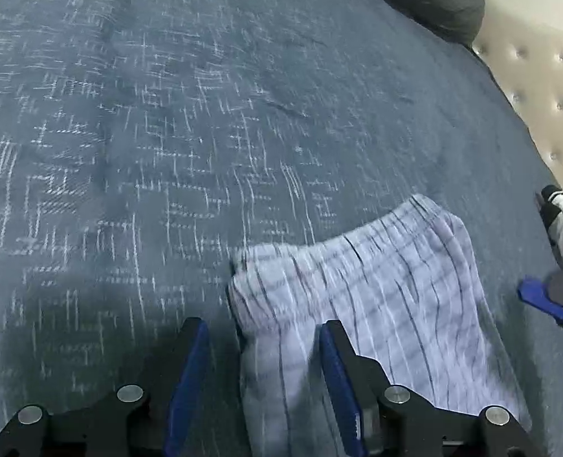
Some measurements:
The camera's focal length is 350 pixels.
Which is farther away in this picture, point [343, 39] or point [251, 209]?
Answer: Point [343, 39]
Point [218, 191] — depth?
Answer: 15.6 centimetres
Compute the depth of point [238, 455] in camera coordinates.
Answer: 10.6 centimetres
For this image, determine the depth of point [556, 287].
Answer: 19.0 centimetres
